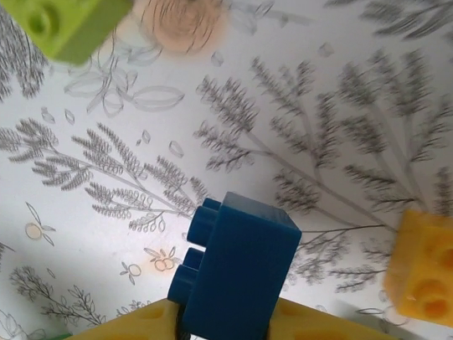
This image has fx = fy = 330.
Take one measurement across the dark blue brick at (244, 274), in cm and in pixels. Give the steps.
Real size: about 2.6 cm
Endpoints: (186, 254), (281, 288)
Size in the image = sqrt((281 - 186)^2 + (288 - 254)^2) = 101 px
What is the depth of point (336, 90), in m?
0.113
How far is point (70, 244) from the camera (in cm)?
14.9
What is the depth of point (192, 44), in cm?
11.9
